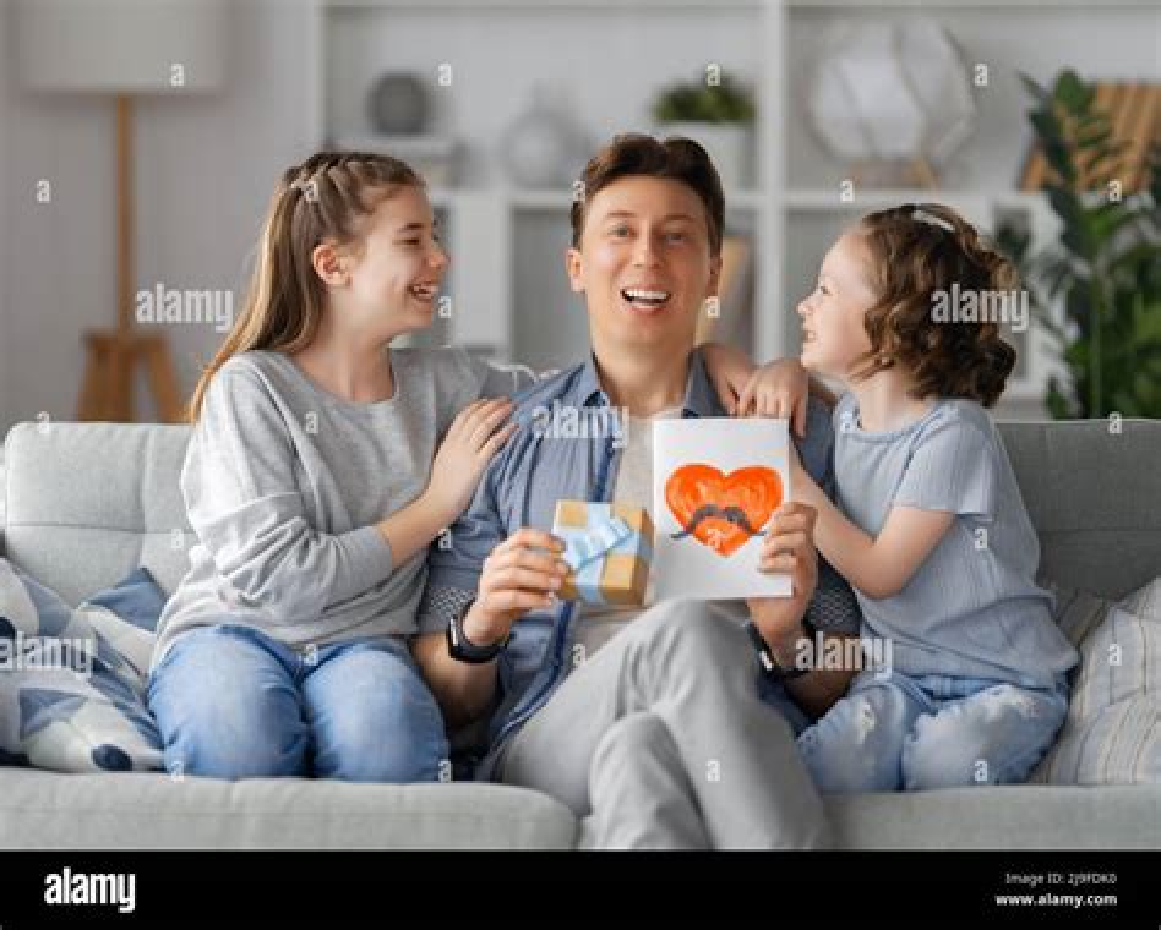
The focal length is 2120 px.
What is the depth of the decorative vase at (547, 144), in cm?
570.7
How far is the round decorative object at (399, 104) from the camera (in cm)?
568.4
